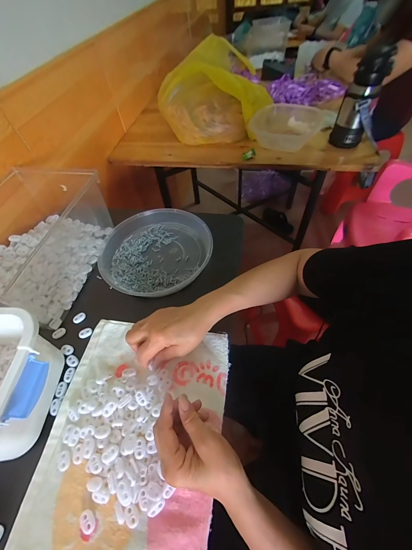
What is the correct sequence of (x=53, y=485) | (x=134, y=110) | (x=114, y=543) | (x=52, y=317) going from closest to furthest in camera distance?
(x=114, y=543) < (x=53, y=485) < (x=52, y=317) < (x=134, y=110)

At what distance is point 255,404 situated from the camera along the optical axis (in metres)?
0.623

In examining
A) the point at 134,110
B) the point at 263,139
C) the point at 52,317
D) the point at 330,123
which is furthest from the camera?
the point at 134,110

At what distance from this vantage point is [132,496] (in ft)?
0.938

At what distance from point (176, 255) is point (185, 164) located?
41.9cm

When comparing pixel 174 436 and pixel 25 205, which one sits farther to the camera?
pixel 25 205

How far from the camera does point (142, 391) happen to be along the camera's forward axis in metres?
0.356

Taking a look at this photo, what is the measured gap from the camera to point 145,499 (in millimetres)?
288

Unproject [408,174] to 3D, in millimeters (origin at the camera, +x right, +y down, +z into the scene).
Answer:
(947, -469, 1113)

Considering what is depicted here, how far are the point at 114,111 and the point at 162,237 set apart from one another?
2.124 feet

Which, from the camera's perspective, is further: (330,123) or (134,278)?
(330,123)

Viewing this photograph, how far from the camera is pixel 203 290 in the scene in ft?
1.835

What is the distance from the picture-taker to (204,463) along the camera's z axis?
0.257 m

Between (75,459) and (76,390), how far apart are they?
0.089m

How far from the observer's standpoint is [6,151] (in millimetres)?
509

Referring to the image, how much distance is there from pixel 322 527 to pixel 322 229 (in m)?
1.776

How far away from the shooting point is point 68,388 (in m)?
0.376

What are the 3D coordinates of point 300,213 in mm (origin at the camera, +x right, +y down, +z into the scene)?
(654, -424, 1642)

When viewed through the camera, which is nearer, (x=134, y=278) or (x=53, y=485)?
(x=53, y=485)

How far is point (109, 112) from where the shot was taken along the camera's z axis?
86.0 centimetres

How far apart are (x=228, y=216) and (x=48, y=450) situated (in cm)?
138.2

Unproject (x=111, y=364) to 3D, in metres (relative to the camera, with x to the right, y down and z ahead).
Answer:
(-0.155, 0.147, 0.389)

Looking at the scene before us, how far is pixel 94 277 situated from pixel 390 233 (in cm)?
138.1
